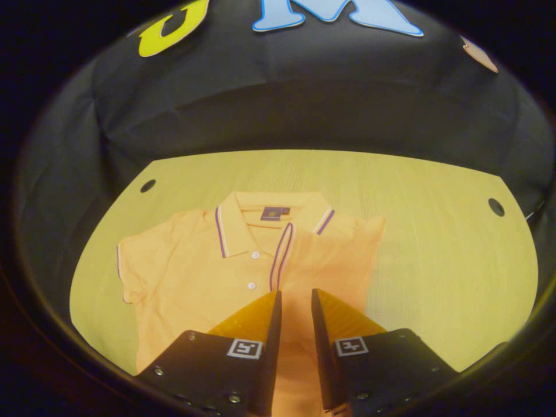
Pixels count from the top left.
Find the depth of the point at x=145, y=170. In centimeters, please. 55.9 cm
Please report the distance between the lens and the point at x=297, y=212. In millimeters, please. 272 mm
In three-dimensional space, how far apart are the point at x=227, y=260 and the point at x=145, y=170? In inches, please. 23.6 in
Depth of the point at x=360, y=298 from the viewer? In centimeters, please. 16.1 cm
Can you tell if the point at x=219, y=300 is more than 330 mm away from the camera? nope
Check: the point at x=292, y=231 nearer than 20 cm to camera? nope
